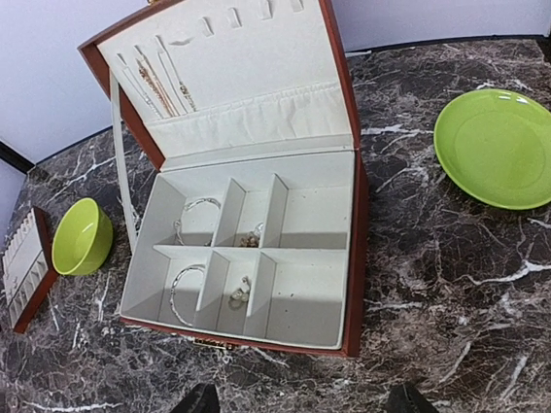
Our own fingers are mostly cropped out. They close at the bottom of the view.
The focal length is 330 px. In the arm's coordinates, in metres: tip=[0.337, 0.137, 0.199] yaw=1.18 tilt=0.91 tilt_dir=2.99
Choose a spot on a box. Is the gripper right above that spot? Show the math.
Box: pixel (238, 105)
Spot straight below the gripper: (369, 382)
Gap right in the image ~ -0.087 m
Gap up in the image ~ 0.233 m
Image right, in the arm's axes = (cos(yaw), sin(yaw)) = (cos(1.18), sin(1.18)) = (0.381, 0.925)
Image up, in the arm's axes = (-sin(yaw), cos(yaw)) = (-0.925, 0.381)
Move = gap right * image right + gap up * image up = -0.087 * (0.381, 0.925) + 0.233 * (-0.925, 0.381) = (-0.249, 0.008) m
New position = tip + move = (0.337, 0.137) + (-0.249, 0.008) = (0.088, 0.145) m
Distance to move = sqrt((-0.249)**2 + 0.008**2) = 0.249 m
Lined up (within 0.02 m)? 0.249 >= 0.02, so no
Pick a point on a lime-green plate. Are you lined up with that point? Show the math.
Lime-green plate: pixel (501, 146)
Spot straight below the gripper: (369, 382)
Gap right in the image ~ 0.158 m
Gap up in the image ~ 0.208 m
Image right, in the arm's axes = (cos(yaw), sin(yaw)) = (cos(1.18), sin(1.18)) = (0.381, 0.925)
Image up, in the arm's axes = (-sin(yaw), cos(yaw)) = (-0.925, 0.381)
Move = gap right * image right + gap up * image up = 0.158 * (0.381, 0.925) + 0.208 * (-0.925, 0.381) = (-0.132, 0.225) m
New position = tip + move = (0.337, 0.137) + (-0.132, 0.225) = (0.205, 0.362) m
Distance to move = sqrt((-0.132)**2 + 0.225**2) = 0.261 m
Lined up (within 0.02 m)? 0.261 >= 0.02, so no
